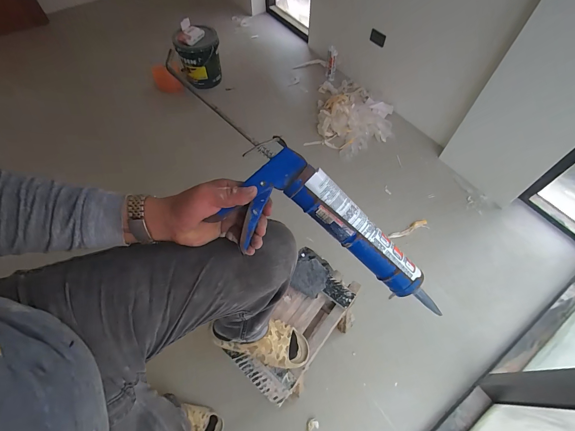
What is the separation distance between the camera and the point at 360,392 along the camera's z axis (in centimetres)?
120.7

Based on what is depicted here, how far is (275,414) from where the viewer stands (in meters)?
1.15

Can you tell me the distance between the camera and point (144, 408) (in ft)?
1.63

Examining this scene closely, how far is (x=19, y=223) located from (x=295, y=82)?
2.26 metres

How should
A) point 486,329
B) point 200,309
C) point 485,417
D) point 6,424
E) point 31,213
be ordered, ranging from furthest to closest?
1. point 486,329
2. point 485,417
3. point 200,309
4. point 31,213
5. point 6,424

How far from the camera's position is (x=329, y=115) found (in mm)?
1895

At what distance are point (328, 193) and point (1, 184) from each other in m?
0.38

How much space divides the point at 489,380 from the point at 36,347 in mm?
1446

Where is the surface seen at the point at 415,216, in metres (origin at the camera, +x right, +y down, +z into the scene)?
(0.716, 0.004, 1.631)

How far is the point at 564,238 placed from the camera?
1.55 metres

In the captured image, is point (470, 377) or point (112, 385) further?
point (470, 377)

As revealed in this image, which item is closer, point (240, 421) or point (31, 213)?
point (31, 213)

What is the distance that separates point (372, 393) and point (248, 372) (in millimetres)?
673

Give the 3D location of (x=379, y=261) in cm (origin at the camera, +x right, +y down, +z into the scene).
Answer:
(12.7, 6.3, 39.8)

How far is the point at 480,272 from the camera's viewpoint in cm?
144.8

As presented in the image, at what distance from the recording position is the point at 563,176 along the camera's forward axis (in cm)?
154.3

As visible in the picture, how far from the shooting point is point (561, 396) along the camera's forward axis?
2.808ft

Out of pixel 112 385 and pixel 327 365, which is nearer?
pixel 112 385

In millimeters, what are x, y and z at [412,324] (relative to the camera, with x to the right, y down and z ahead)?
(576, 504, 1341)

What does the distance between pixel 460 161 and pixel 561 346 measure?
42.18 inches

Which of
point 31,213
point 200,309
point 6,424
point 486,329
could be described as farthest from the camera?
point 486,329

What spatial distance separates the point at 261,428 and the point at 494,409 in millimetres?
896

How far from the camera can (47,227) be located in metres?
0.34
